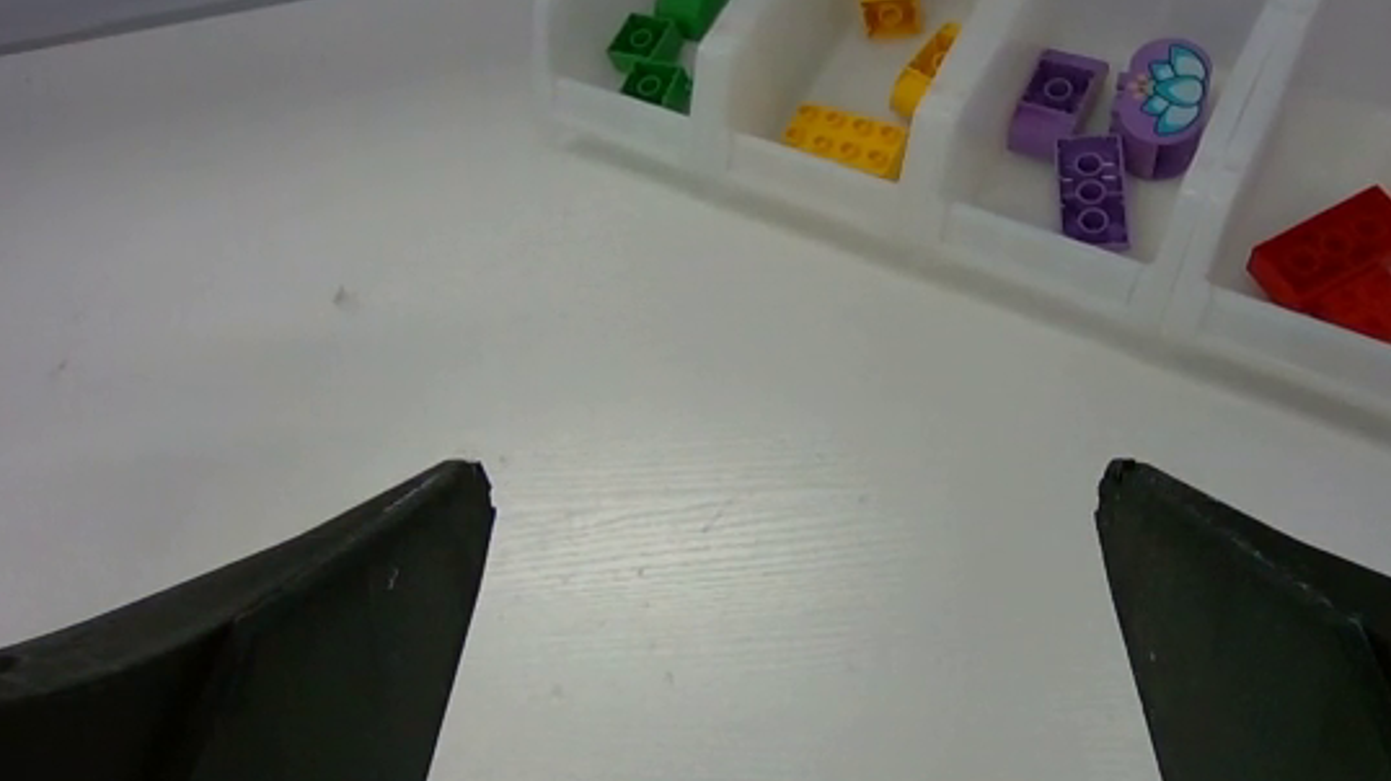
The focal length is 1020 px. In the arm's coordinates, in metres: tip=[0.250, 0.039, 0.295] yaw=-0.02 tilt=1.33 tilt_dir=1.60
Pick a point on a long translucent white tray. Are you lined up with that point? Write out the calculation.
Long translucent white tray: pixel (820, 205)
Where the gripper would land if lowered straight down: (958, 723)
Gap right in the image ≈ -0.047 m
Gap up in the image ≈ 0.235 m
Image right, in the arm's axes = (cos(yaw), sin(yaw)) = (cos(-0.02), sin(-0.02)) = (1.000, -0.020)
Image up, in the arm's axes = (-sin(yaw), cos(yaw)) = (0.020, 1.000)
Move = gap right × image right + gap up × image up = -0.047 × (1.000, -0.020) + 0.235 × (0.020, 1.000) = (-0.042, 0.236) m
New position = tip + move = (0.250, 0.039) + (-0.042, 0.236) = (0.208, 0.275) m
Distance to move = √((-0.042)² + 0.236²) = 0.240 m
Lined up (within 0.02 m)? 0.240 ≥ 0.02, so no
